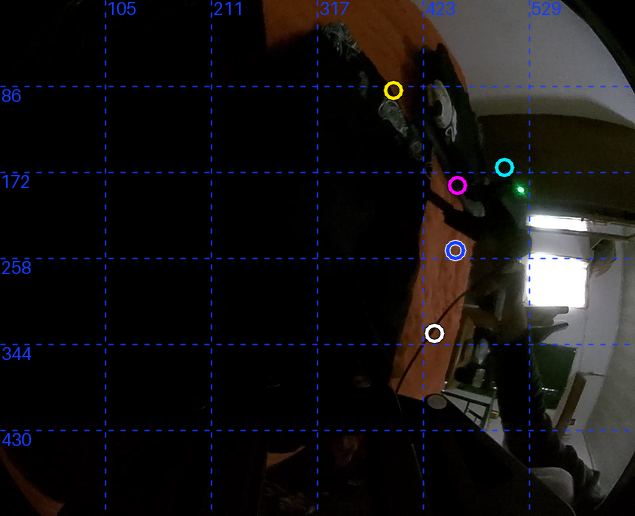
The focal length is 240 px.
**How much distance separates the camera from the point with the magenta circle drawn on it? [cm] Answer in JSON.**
{"estimate_cm": 51.6}

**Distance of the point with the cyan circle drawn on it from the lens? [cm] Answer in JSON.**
{"estimate_cm": 89.8}

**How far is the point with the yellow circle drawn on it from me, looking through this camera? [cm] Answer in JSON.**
{"estimate_cm": 30.7}

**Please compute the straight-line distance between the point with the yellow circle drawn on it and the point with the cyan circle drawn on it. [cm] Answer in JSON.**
{"estimate_cm": 105.2}

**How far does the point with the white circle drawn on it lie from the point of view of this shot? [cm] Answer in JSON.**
{"estimate_cm": 55.8}

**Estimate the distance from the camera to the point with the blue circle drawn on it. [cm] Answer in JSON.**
{"estimate_cm": 57.5}

